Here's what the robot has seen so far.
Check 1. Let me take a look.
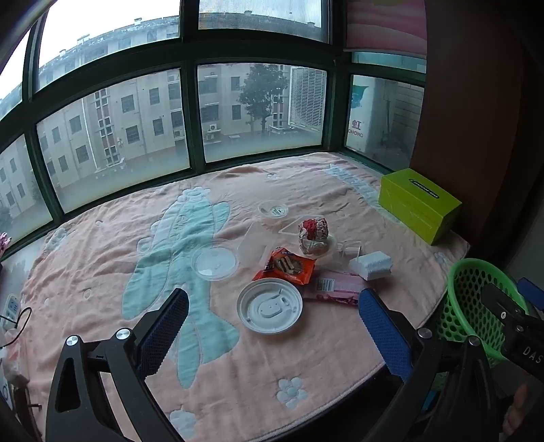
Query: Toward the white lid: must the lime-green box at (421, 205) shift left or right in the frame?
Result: left
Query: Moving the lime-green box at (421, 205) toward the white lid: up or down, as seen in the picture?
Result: down
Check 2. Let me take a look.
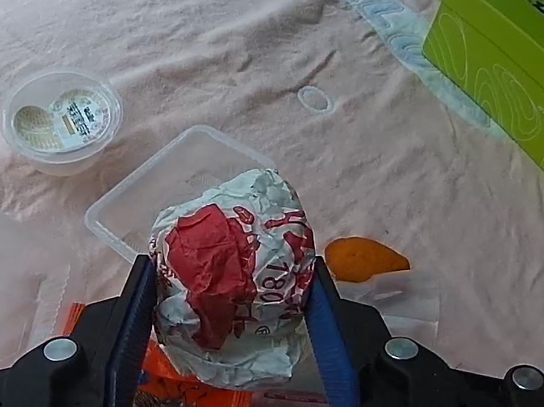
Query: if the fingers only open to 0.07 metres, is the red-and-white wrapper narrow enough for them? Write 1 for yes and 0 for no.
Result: 1
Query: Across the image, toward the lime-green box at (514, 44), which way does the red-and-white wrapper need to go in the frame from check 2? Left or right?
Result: right
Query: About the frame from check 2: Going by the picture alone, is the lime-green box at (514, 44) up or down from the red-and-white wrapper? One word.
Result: up
